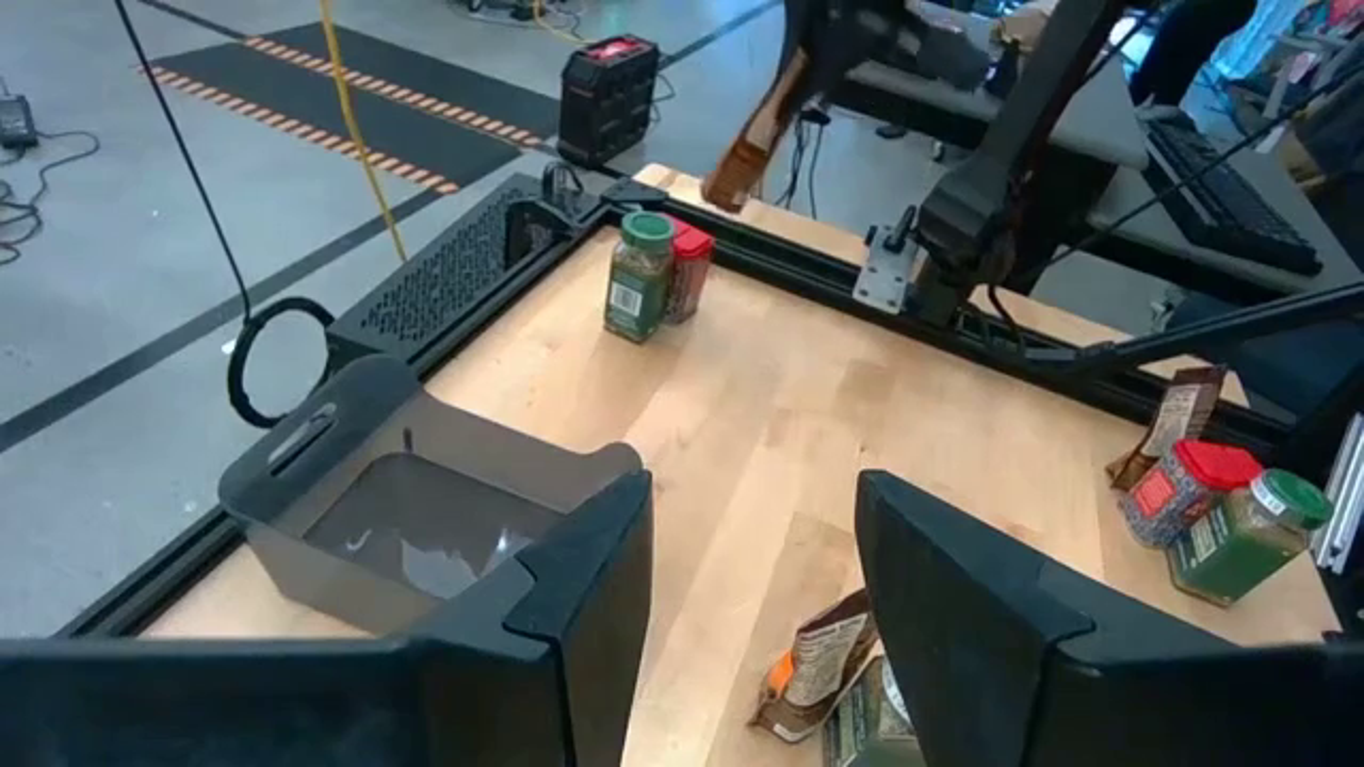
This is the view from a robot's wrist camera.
Input: Suppose the image were accidentally flipped horizontally. Would the green-lidded jar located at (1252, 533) then show up to the right or left of the round green lid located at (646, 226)?
Output: left
Input: To centre the green-lidded jar in a zoomed-in view, which direction should the image itself be dragged, right or left?
Output: left
Input: Treating the picture as a map oriented with south at the top, which is further south: the round green lid or the green-lidded jar?
Output: the round green lid
Input: Zoomed in at the bottom of this image and scrolling up, which of the round green lid or the green-lidded jar comes into view first?
Output: the green-lidded jar
